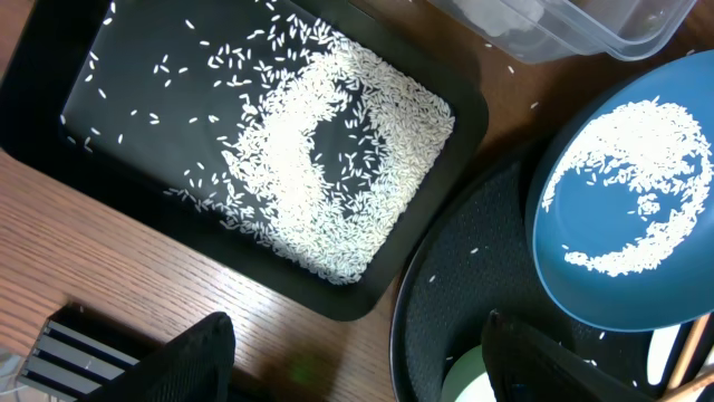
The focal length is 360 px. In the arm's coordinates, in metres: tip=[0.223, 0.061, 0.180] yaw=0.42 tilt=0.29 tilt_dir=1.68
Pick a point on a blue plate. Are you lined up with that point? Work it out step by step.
Blue plate: pixel (658, 296)
Going straight down, the gripper lands at: (337, 203)
Offset right in the image ≈ 0.263 m
Offset up in the image ≈ -0.074 m
Image right, in the arm's axes = (cos(yaw), sin(yaw)) = (cos(0.42), sin(0.42)) = (0.913, 0.408)
Image up, in the arm's axes = (-sin(yaw), cos(yaw)) = (-0.408, 0.913)
Move = offset right × image right + offset up × image up = 0.263 × (0.913, 0.408) + (-0.074) × (-0.408, 0.913) = (0.270, 0.040) m
Goal = tip + move = (0.223, 0.061) + (0.270, 0.040) = (0.493, 0.101) m
Distance to move = √(0.270² + 0.040²) = 0.273 m
Lined up (within 0.02 m)? 0.273 ≥ 0.02, so no
